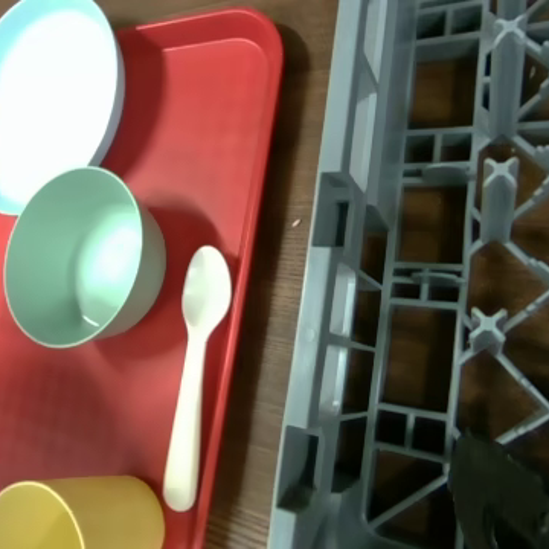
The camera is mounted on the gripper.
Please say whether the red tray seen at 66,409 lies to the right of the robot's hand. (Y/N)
N
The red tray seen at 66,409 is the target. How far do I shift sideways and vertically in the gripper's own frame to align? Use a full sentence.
To center the red tray seen at 66,409 on the tool axis, the gripper moves 109 mm left and 166 mm down.
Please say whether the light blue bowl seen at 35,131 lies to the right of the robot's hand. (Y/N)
N
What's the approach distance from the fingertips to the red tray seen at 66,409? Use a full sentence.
For the fingertips to be even with the red tray seen at 66,409, the arm must advance 210 mm.
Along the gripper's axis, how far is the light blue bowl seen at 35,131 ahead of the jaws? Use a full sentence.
In the pointing direction, the distance still to close between the jaws and the light blue bowl seen at 35,131 is 363 mm.
